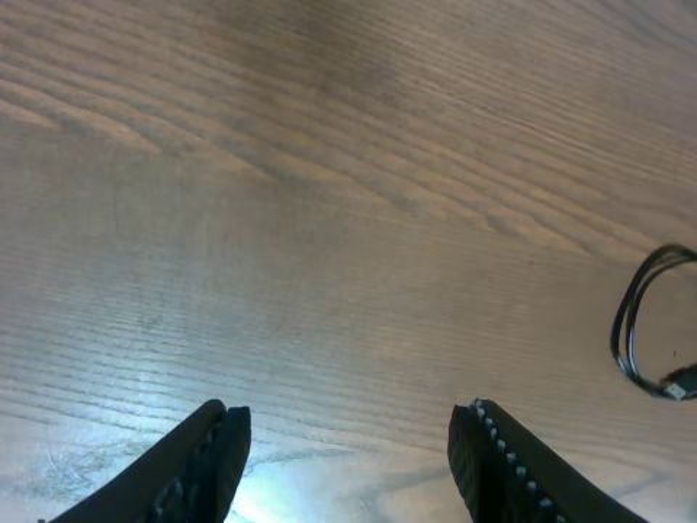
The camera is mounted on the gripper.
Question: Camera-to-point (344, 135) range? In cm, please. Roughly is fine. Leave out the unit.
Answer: 34

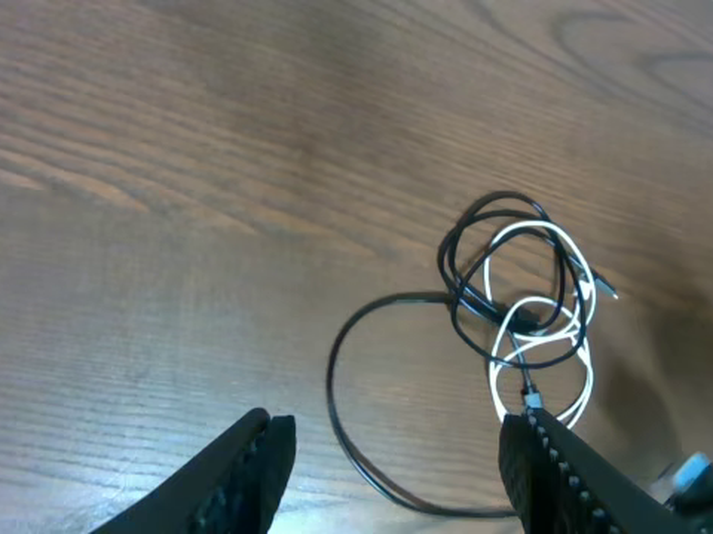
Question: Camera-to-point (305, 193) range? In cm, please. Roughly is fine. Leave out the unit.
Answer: 37

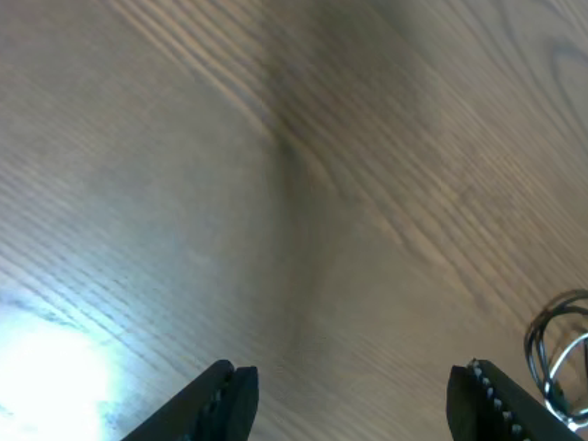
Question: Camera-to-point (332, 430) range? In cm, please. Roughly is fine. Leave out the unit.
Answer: 36

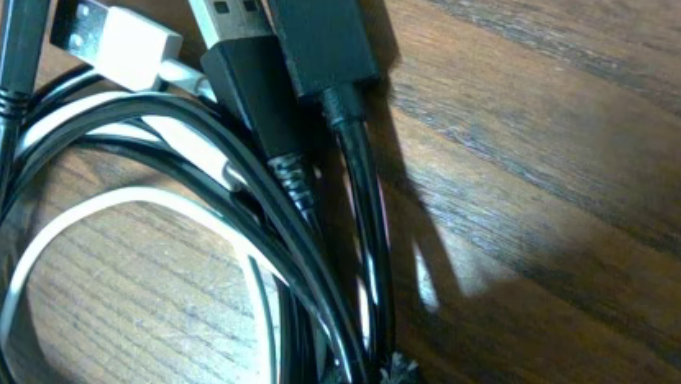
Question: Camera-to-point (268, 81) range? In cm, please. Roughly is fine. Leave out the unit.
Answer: 9

